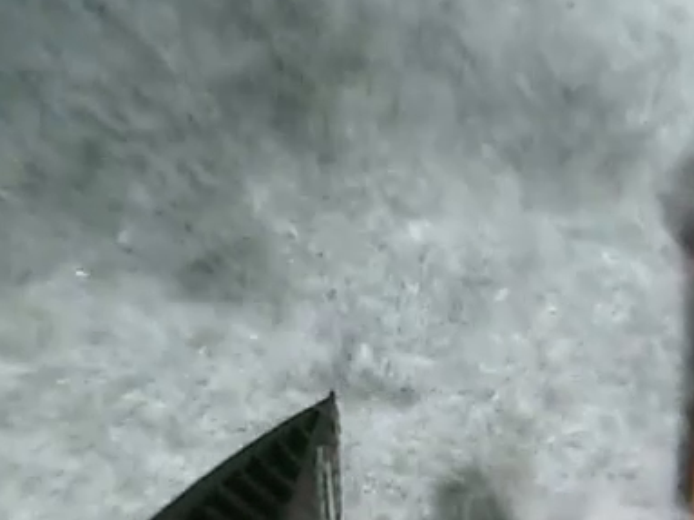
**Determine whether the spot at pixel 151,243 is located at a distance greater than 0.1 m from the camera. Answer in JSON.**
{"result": true}

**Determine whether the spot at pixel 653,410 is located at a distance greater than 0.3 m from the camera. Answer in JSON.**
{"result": false}

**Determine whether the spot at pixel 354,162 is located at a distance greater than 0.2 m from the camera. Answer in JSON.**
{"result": false}

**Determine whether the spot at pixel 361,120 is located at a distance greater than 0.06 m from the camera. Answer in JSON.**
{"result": true}

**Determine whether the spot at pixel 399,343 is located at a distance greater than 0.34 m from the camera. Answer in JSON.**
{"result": false}

